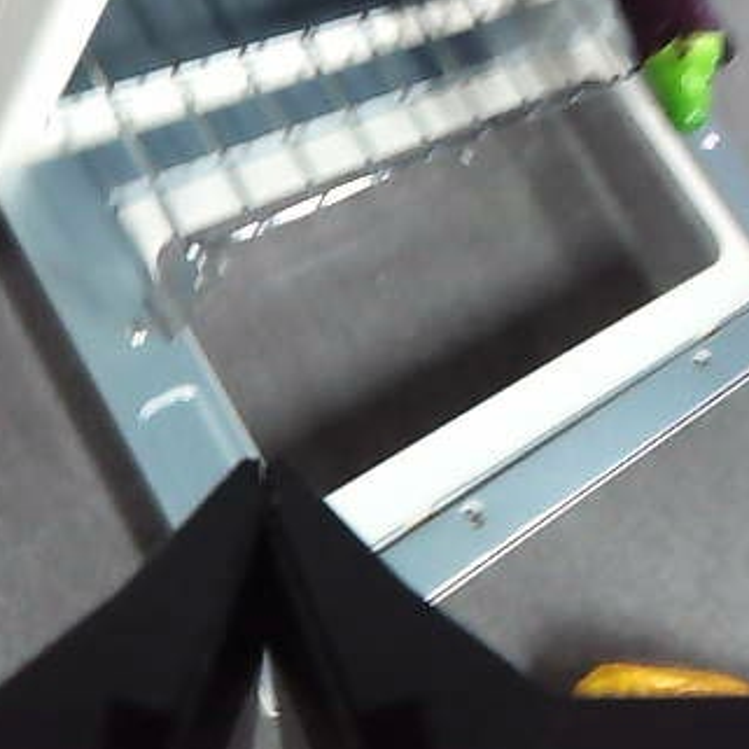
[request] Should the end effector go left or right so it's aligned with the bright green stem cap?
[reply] Compared with the jaws, the bright green stem cap is off to the right.
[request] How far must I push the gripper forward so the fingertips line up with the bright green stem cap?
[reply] Counting only the direction the gripper points, the bright green stem cap is ahead of the jaw tips by 0.247 m.
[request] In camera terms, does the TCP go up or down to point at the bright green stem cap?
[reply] For the jaws to point directly at the bright green stem cap, the camera frame direction is up.
